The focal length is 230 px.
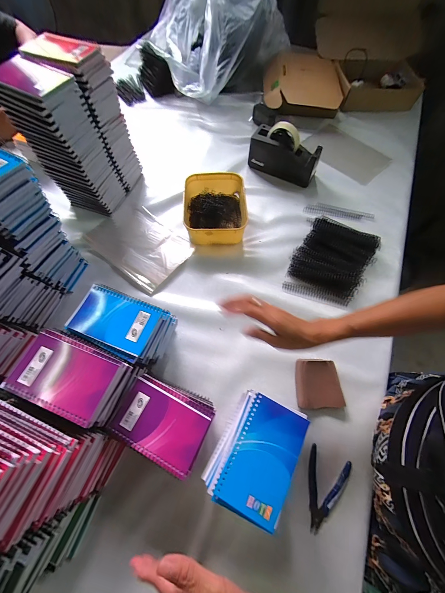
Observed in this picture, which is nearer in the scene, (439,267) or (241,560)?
(241,560)

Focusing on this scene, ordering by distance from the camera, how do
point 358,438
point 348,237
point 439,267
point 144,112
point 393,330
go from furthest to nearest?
point 439,267, point 144,112, point 348,237, point 358,438, point 393,330

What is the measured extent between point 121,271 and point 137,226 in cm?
14.6

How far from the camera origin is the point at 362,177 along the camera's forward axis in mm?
798

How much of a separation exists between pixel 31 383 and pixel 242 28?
1154mm

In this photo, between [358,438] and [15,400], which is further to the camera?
[358,438]

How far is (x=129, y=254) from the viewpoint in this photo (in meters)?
0.59

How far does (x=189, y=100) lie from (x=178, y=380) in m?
1.00

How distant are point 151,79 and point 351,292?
1.07 meters

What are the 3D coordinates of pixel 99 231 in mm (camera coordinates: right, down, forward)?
(-337, -178, 640)

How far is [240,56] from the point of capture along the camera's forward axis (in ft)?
2.66

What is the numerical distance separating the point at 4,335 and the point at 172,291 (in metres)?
0.31

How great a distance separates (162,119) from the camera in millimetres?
900

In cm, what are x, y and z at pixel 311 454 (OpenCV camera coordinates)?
(16.0, 28.5, 41.9)

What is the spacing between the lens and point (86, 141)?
1.649 feet

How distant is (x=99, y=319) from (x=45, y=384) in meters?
0.11

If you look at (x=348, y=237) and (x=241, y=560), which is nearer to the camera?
(x=241, y=560)

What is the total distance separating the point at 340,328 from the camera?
1.138ft

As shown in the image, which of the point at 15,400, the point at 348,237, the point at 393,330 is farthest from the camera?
the point at 348,237

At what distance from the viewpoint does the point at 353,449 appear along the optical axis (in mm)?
421

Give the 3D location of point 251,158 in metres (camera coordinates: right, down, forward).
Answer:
(0.091, -0.428, 0.721)

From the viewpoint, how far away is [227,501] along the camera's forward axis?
0.28m

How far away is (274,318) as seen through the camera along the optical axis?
33.5 cm
